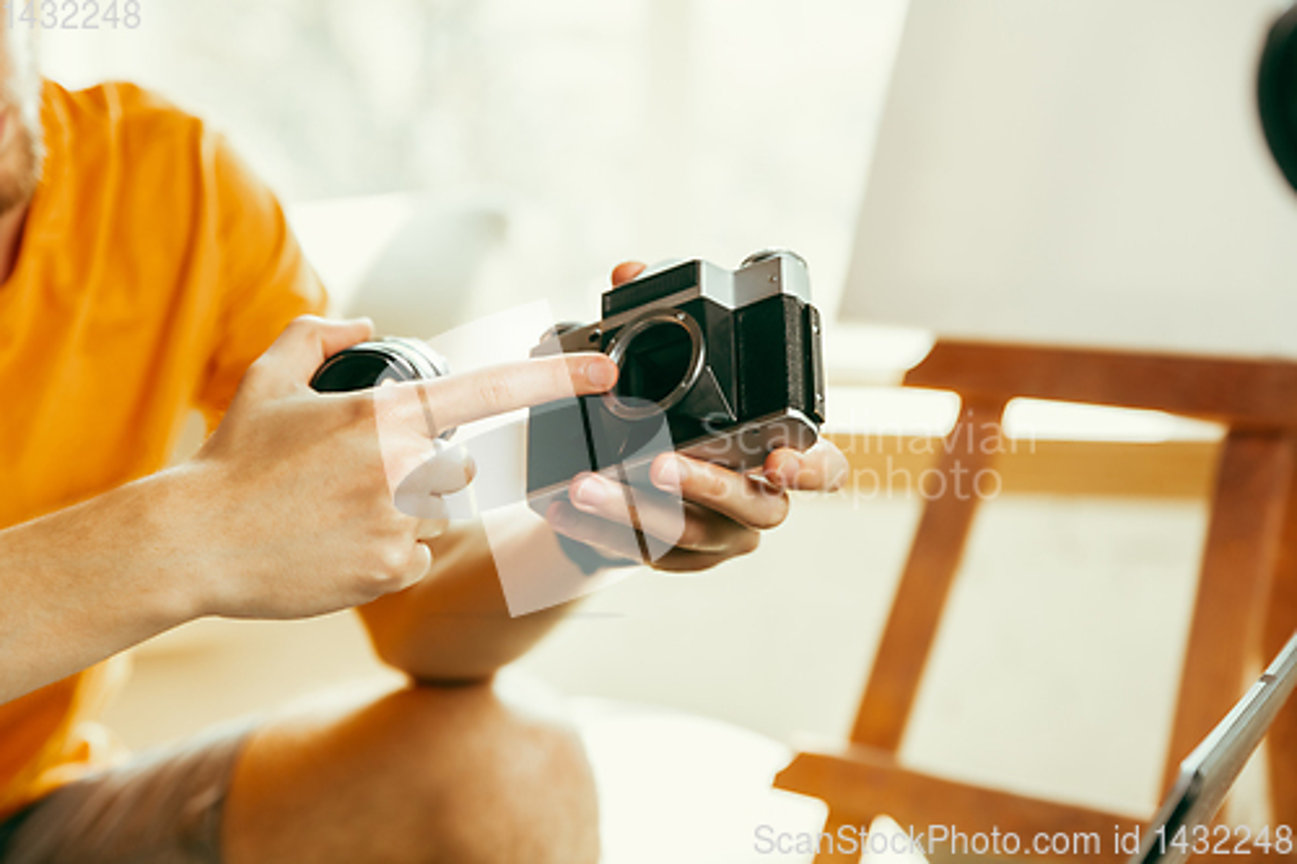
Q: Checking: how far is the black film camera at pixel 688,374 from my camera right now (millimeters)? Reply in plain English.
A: Along the camera's viewing axis, the black film camera at pixel 688,374 is 473 mm out.
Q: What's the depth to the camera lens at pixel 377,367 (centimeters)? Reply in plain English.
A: Relative to the camera, the camera lens at pixel 377,367 sits at a depth of 45.7 cm.
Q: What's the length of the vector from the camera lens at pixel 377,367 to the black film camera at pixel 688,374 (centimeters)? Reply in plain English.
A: Measured in 3D, the distance from the camera lens at pixel 377,367 to the black film camera at pixel 688,374 is 12.0 cm.
